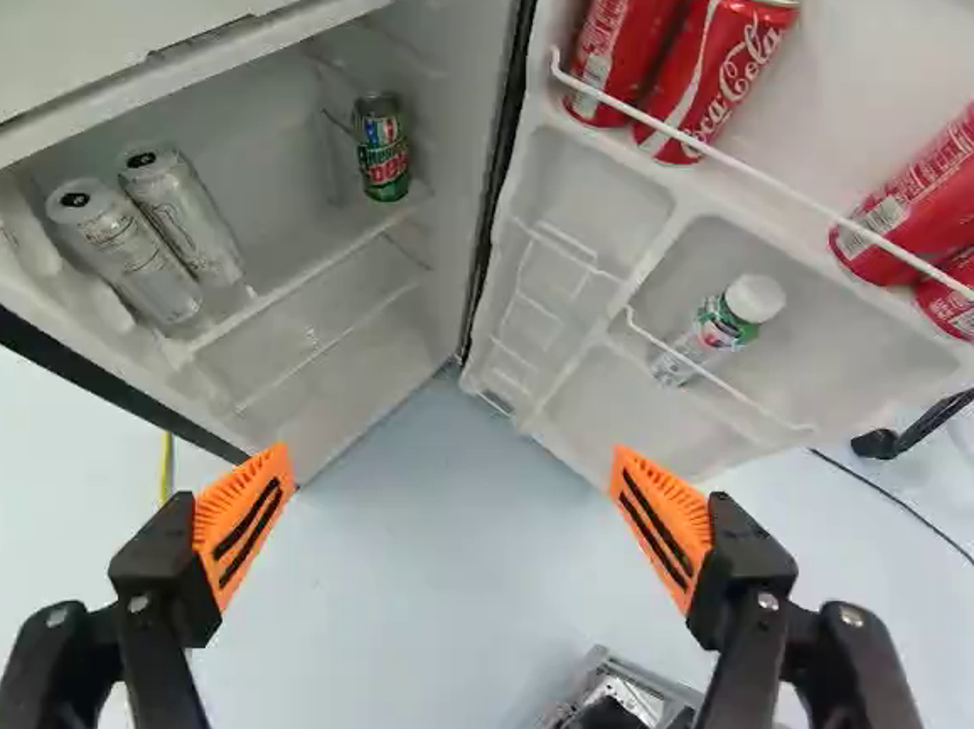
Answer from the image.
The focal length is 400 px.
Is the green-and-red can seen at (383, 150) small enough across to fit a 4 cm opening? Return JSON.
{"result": false}

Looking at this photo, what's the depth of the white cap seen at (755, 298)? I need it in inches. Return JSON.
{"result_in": 13}

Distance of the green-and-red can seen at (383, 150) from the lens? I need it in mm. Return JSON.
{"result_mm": 484}

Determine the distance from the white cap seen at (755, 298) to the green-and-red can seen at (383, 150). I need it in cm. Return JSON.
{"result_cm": 42}

